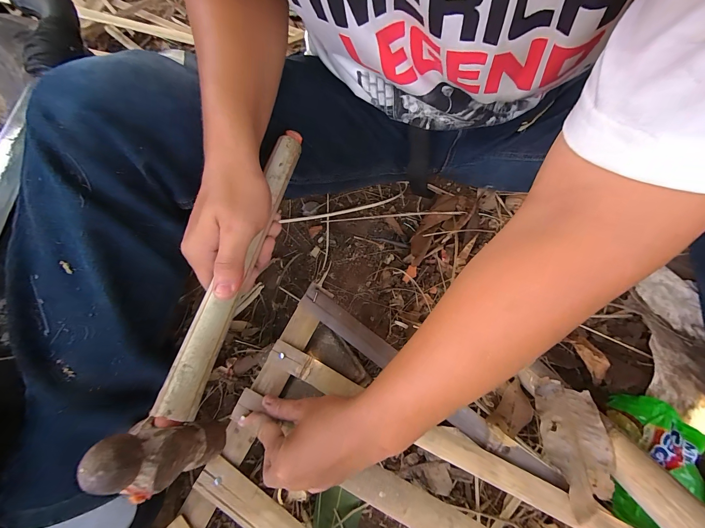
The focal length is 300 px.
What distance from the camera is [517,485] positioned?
28.4 centimetres

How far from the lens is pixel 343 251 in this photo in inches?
18.66

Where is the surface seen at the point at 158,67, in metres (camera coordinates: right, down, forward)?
(-0.177, -0.179, 0.271)

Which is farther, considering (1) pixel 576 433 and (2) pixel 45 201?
(1) pixel 576 433

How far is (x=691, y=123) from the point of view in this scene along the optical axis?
123mm

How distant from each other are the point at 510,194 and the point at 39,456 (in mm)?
667

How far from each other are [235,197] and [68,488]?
29.8 cm

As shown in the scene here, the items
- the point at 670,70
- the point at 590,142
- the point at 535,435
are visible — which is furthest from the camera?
the point at 535,435

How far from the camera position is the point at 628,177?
5.56 inches

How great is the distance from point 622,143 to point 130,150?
0.339 meters

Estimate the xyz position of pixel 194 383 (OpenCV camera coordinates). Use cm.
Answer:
(-10.6, 8.0, 19.8)

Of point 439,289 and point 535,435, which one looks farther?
point 439,289

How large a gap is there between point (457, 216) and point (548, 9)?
1.059 feet

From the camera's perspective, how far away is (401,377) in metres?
0.227

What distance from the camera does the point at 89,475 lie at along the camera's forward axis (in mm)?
146

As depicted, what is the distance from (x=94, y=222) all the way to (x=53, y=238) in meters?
0.043

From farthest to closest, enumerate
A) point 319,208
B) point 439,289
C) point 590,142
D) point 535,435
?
point 319,208 > point 439,289 > point 535,435 > point 590,142

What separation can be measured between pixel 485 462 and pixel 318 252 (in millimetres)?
340

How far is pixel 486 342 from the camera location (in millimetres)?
181

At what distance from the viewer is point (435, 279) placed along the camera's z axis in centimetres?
46.7

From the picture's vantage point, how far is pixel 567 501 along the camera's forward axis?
280 millimetres

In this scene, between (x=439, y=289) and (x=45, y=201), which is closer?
(x=45, y=201)

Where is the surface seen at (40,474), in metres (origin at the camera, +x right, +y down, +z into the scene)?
(-0.275, 0.186, 0.262)
